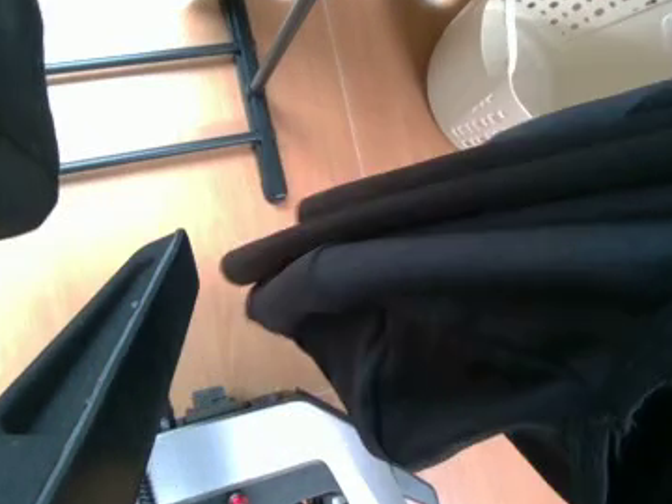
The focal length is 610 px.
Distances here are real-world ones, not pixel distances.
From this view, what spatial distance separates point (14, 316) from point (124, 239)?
0.20m

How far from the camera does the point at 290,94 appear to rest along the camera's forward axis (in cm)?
114.2

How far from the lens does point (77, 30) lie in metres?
1.05

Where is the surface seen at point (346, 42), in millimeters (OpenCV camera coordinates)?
(21, -402, 1184)

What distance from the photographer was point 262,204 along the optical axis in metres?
1.11

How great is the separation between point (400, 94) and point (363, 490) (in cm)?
74.3

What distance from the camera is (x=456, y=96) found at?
44.78 inches

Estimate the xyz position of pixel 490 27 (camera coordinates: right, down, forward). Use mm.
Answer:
(262, -381, 1029)

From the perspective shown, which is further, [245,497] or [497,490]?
[497,490]

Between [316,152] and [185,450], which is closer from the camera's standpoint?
[185,450]

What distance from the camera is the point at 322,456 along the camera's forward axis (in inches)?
34.45

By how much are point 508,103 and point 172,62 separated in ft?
1.92

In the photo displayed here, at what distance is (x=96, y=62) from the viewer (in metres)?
1.04

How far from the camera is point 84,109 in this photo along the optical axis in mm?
1049

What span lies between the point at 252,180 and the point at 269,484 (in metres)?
0.53

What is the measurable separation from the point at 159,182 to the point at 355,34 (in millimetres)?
470

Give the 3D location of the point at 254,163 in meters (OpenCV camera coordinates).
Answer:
(-0.144, -0.158, 1.112)

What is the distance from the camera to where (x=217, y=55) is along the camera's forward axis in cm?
110.8

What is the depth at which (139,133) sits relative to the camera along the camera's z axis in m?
1.07

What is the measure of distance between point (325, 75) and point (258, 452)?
0.69 m

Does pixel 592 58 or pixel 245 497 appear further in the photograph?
pixel 592 58
